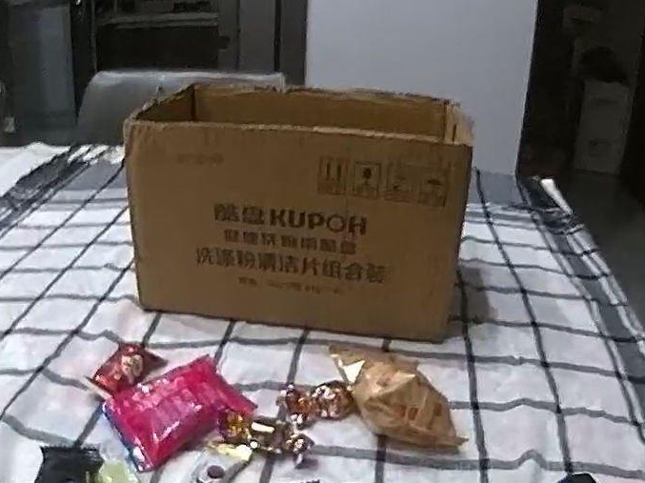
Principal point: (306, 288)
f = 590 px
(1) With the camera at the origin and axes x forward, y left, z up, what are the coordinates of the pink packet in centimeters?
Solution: (31.9, 9.0, -6.2)
